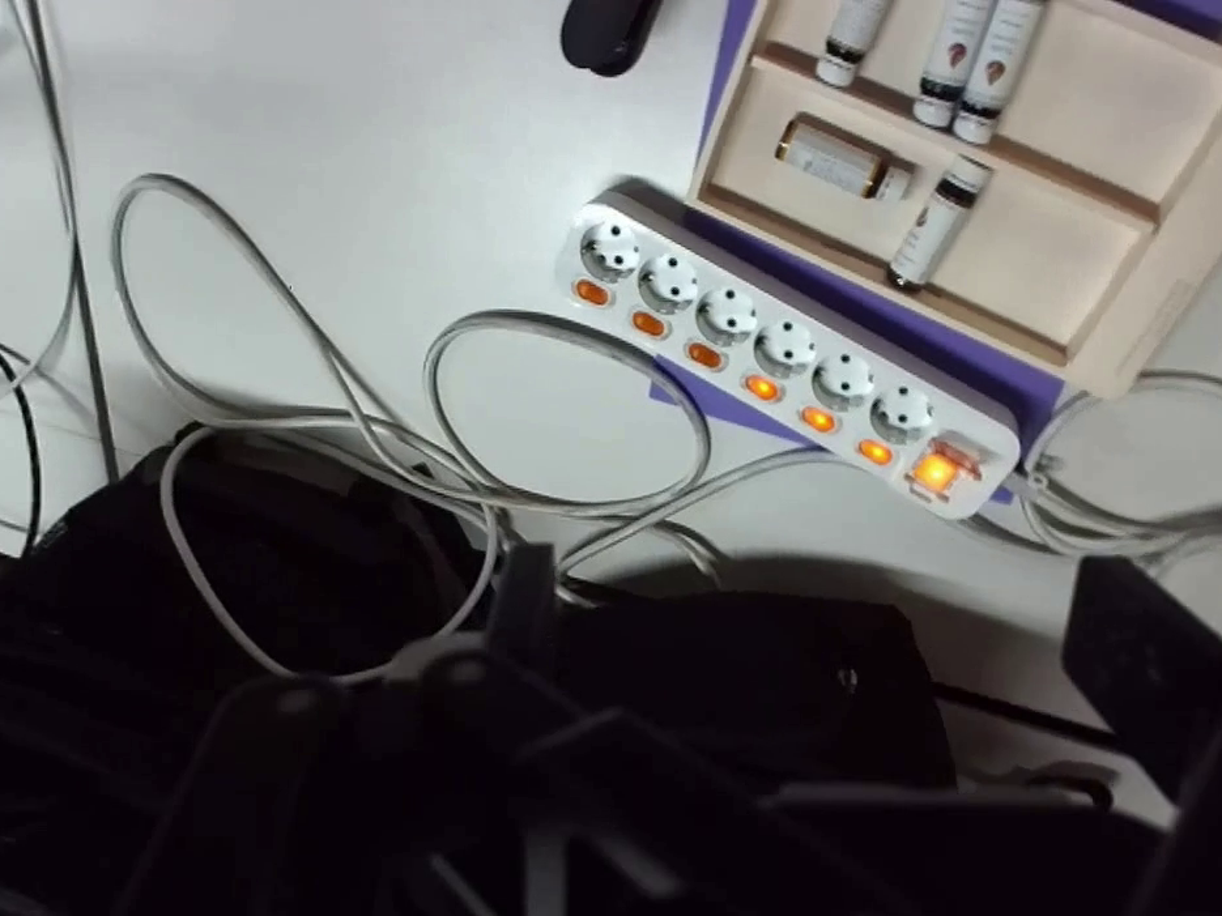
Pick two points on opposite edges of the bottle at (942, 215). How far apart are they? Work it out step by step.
Physical span ~ 8.2 cm
Endpoints: (898, 288), (975, 162)
Apparent span = sqrt((975 - 898)**2 + (288 - 162)**2) = 148 px
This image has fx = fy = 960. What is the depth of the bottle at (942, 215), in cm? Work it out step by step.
Distance = focal length * physical span / apparent span = 960 * 8.2 / 148 = 53.2 cm
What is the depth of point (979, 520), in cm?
66.3
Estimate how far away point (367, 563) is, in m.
0.759
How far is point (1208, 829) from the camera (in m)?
0.084
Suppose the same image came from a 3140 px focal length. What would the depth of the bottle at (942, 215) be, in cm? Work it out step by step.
Distance = focal length * physical span / apparent span = 3140 * 8.2 / 148 = 174.0 cm
